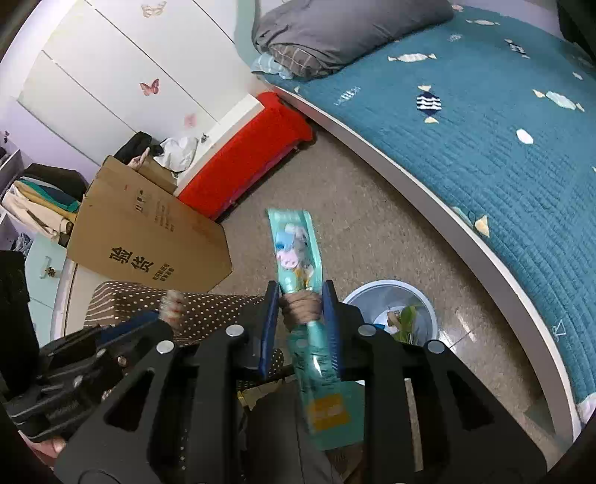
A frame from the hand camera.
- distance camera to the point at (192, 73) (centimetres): 99.2
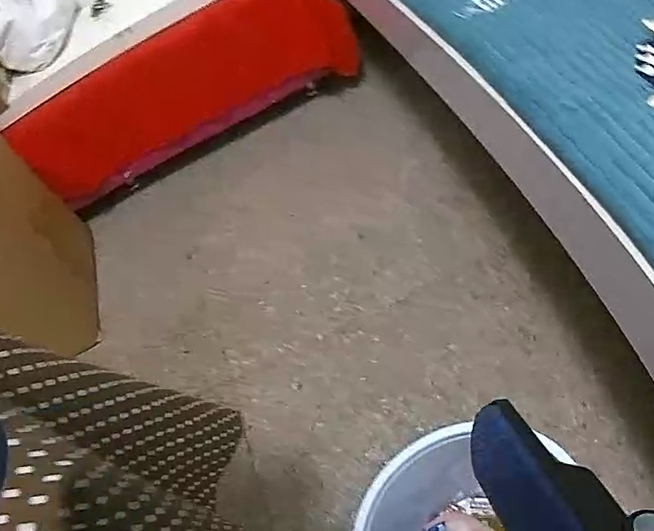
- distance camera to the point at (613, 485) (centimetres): 71.8
